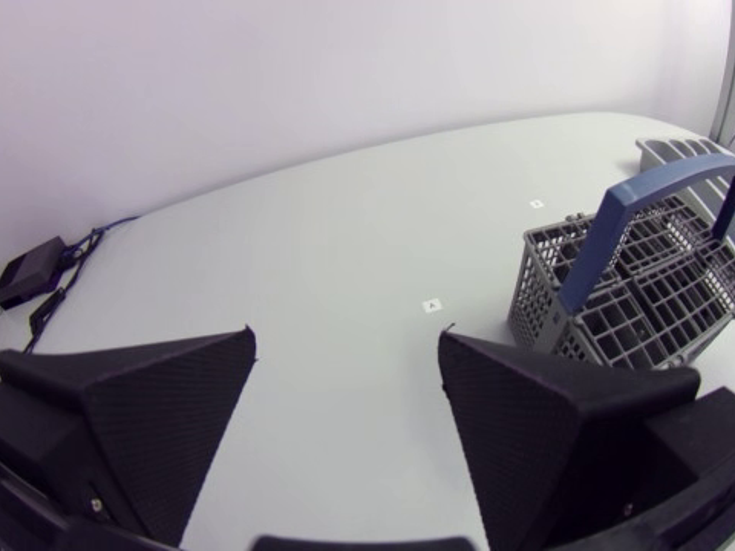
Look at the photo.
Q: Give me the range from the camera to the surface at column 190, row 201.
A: ~59.6 cm
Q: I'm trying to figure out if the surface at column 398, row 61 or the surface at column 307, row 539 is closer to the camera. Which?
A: the surface at column 307, row 539
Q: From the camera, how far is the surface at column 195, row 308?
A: ~41.3 cm
